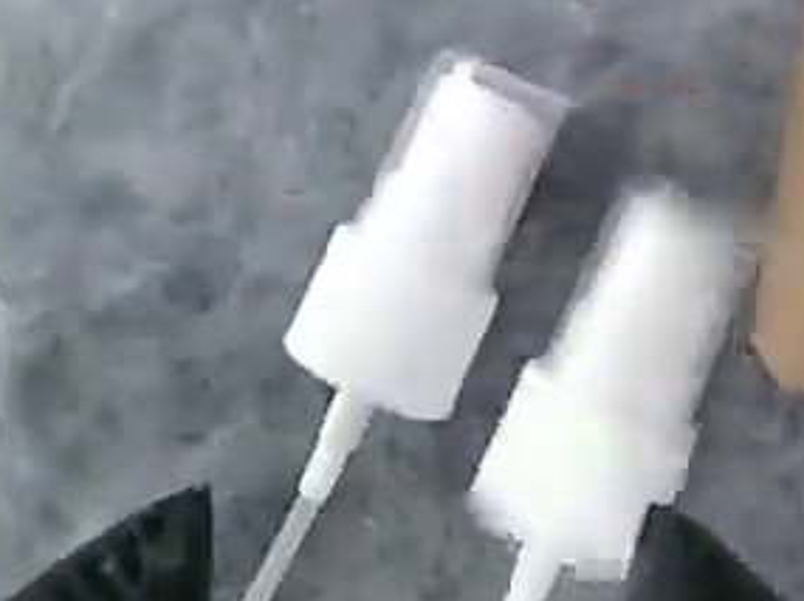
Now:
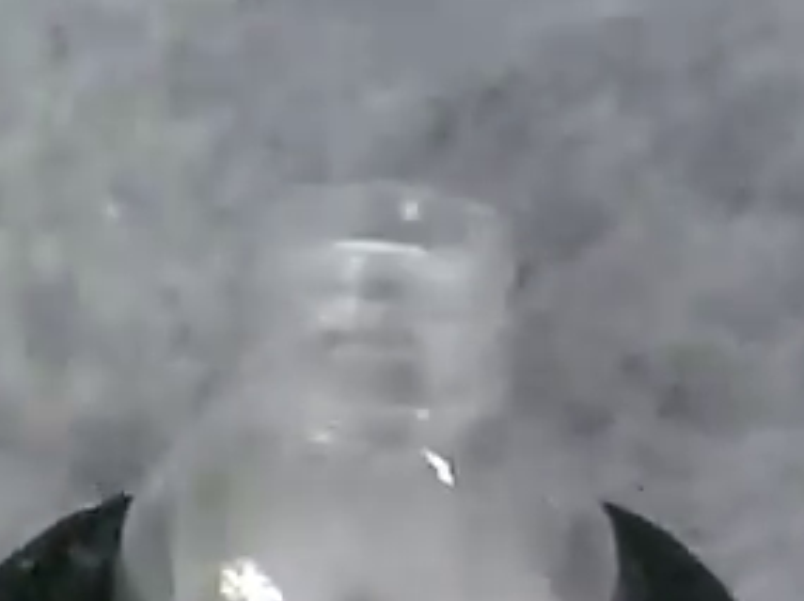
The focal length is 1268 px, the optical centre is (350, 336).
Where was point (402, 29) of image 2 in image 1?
out of view
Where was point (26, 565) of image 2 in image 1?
on the gripper
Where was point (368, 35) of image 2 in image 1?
out of view
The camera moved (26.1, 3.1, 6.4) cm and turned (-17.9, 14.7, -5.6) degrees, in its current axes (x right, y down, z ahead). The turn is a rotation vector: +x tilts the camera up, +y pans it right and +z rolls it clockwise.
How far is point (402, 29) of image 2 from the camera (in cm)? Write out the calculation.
Match in image 1: out of view, so can't triangulate
Depth by eye ≈ 10.5 cm
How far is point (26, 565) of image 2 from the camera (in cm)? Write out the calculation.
Match in image 1: it moves with the camera, so can't triangulate
Depth by eye ≈ 11.9 cm
